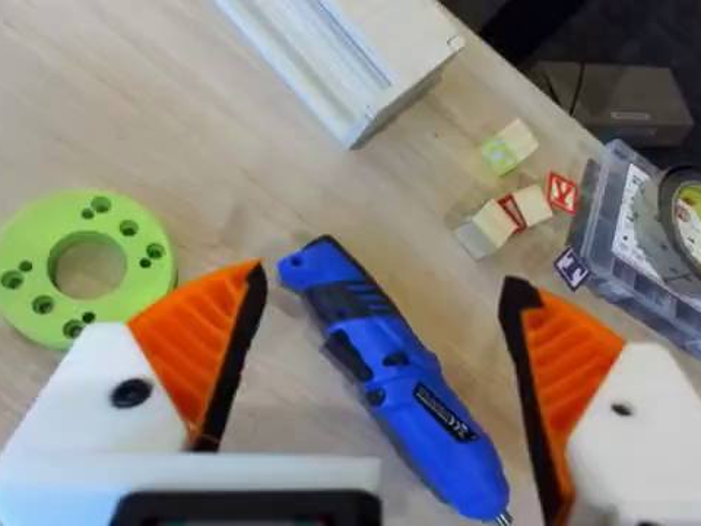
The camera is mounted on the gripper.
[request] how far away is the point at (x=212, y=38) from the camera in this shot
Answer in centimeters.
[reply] Estimated at 38 centimeters.
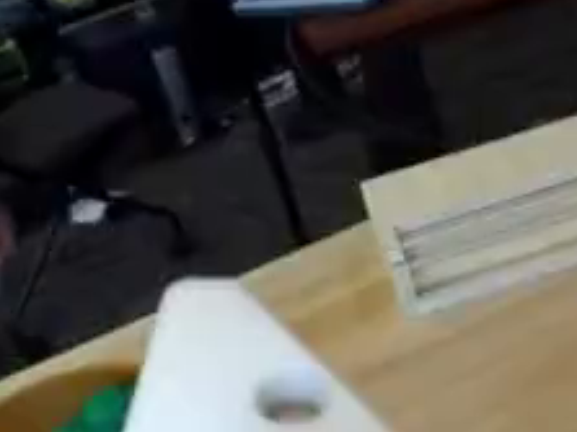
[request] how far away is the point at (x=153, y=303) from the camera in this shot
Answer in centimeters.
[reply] Estimated at 252 centimeters.
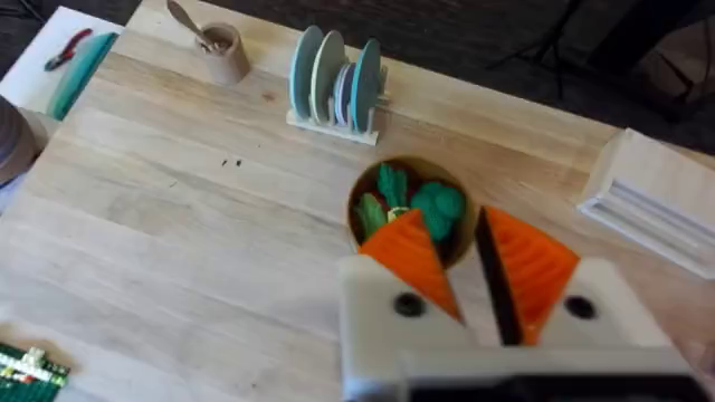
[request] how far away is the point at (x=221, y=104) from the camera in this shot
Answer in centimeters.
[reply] Estimated at 57 centimeters.
